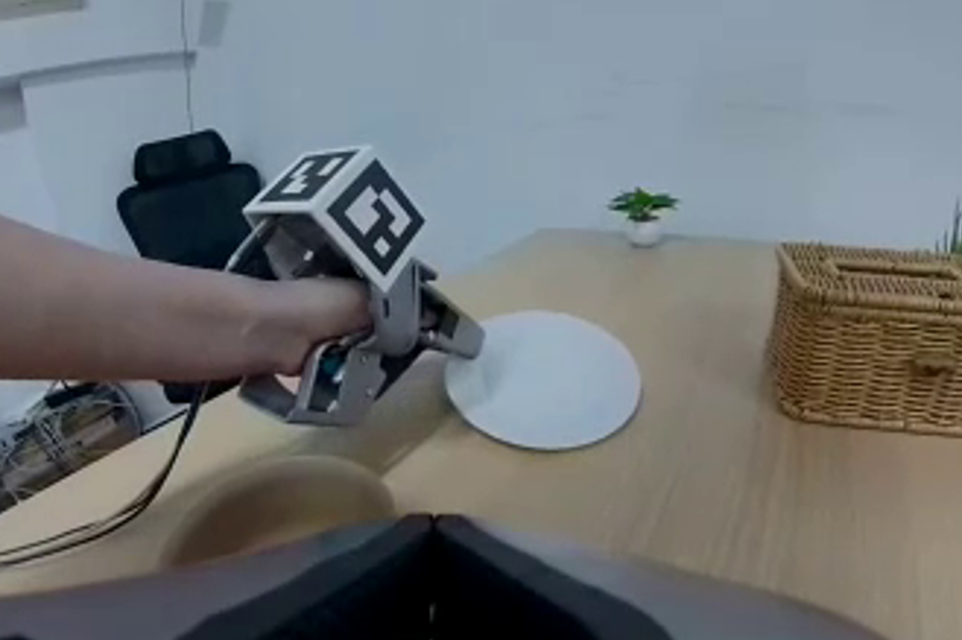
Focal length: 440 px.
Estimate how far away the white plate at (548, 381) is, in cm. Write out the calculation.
Actual size: about 15.5 cm
Edges: (445, 381), (638, 381)
Size in the image = 638 - 445 = 193 px
Depth = focal length * actual size / size in the image = 440 * 15.5 / 193 = 35.3 cm
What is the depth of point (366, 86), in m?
1.107
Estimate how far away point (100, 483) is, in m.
0.295
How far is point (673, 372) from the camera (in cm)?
34.7
